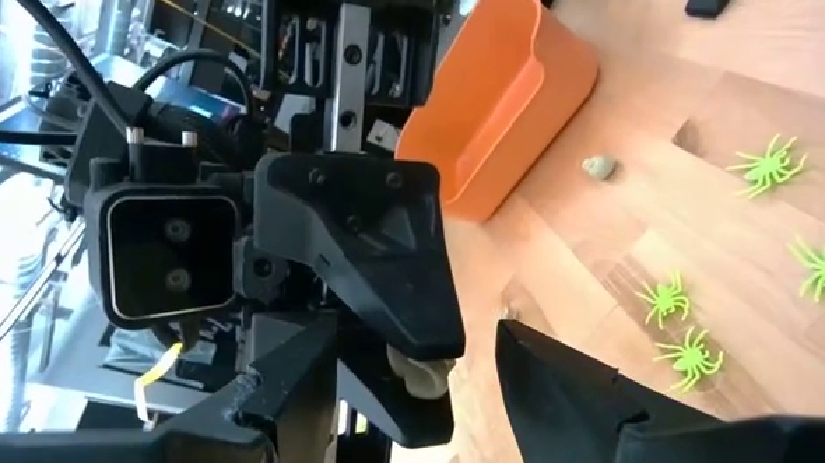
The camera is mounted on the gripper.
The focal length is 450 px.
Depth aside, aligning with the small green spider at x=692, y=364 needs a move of 151 millimeters to the right and 76 millimeters down.
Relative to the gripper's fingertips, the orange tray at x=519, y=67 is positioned 133 millimeters to the right, 79 millimeters up and 415 millimeters forward.
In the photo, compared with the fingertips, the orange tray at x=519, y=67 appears higher.
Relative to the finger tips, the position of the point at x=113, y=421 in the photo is lower.
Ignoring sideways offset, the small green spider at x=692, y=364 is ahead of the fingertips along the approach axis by 103 millimeters.
